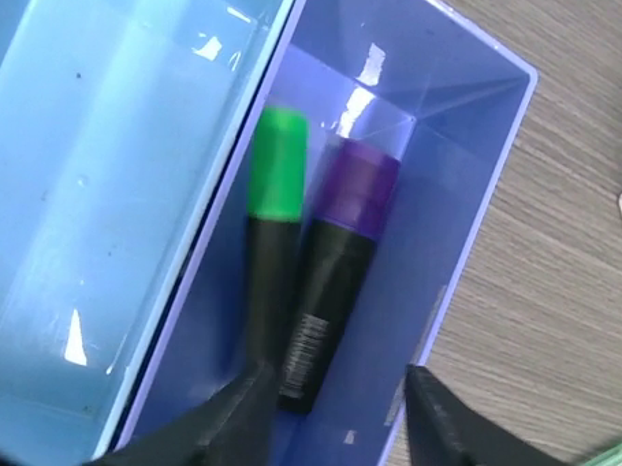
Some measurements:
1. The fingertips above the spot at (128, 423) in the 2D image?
yes
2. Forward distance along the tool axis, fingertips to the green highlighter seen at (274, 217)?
2.4 inches
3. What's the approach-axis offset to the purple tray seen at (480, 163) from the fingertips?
2.4 inches
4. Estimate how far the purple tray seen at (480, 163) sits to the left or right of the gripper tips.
1.8 inches right
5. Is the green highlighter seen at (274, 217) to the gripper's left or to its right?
left
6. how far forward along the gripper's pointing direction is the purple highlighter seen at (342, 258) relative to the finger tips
2.4 inches
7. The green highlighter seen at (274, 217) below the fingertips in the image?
no
